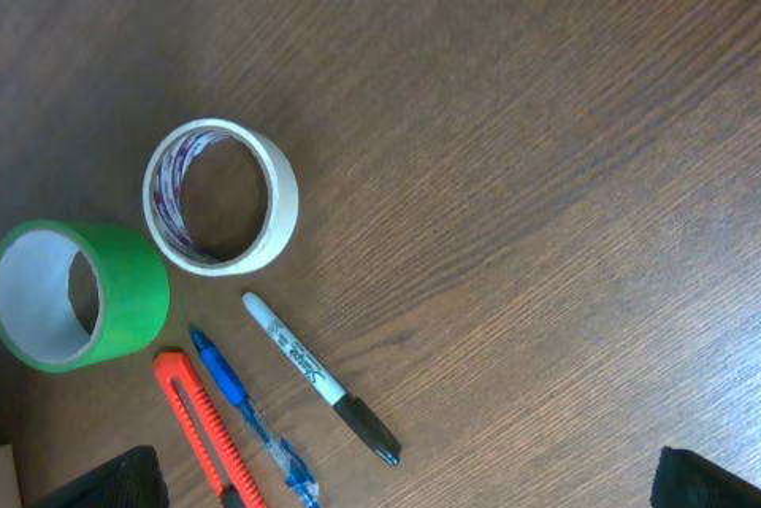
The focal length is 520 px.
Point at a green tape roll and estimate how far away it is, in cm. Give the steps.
Pixel: (43, 334)
Edges: (78, 224), (78, 367)
Apparent size = 367 - 224 = 143 px
True size ≈ 8.3 cm
Distance from the camera = focal length · true size / apparent size = 520 · 8.3 / 143 = 30.2 cm
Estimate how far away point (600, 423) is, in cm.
27.9
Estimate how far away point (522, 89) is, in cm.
27.6
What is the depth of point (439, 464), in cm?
30.2
